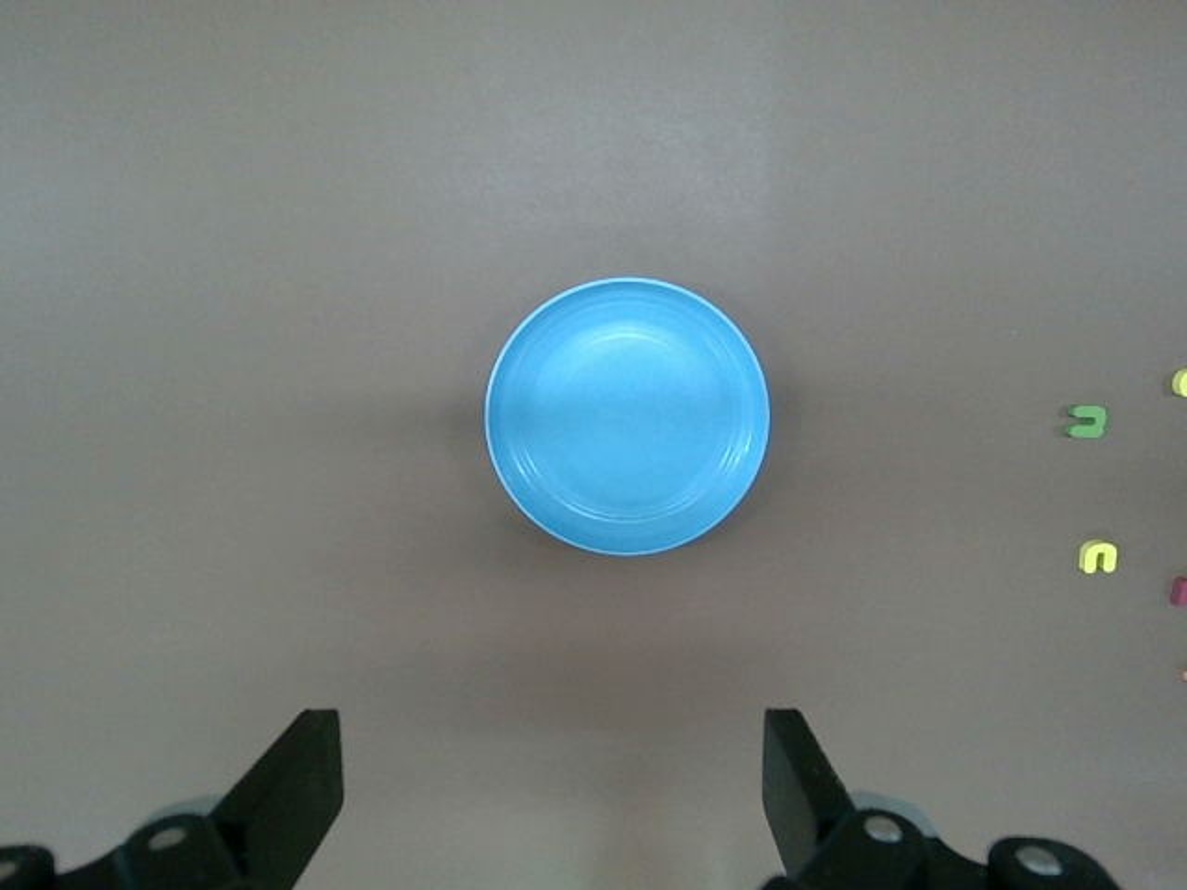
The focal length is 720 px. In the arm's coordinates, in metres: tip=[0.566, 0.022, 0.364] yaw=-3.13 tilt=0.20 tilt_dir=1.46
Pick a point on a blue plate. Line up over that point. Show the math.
Blue plate: pixel (625, 418)
Going straight down, the gripper lands at: (597, 398)
Error right in the image ≈ 0.021 m
Error up in the image ≈ -0.015 m
Image right, in the arm's axes = (cos(yaw), sin(yaw)) = (cos(-3.13), sin(-3.13)) = (-1.000, -0.012)
Image up, in the arm's axes = (-sin(yaw), cos(yaw)) = (0.012, -1.000)
Move = error right × image right + error up × image up = 0.021 × (-1.000, -0.012) + (-0.015) × (0.012, -1.000) = (-0.021, 0.015) m
Target = tip + move = (0.566, 0.022) + (-0.021, 0.015) = (0.545, 0.037) m
Distance to move = √((-0.021)² + 0.015²) = 0.026 m
Lined up already (within 0.02 m)? 0.026 ≥ 0.02, so no
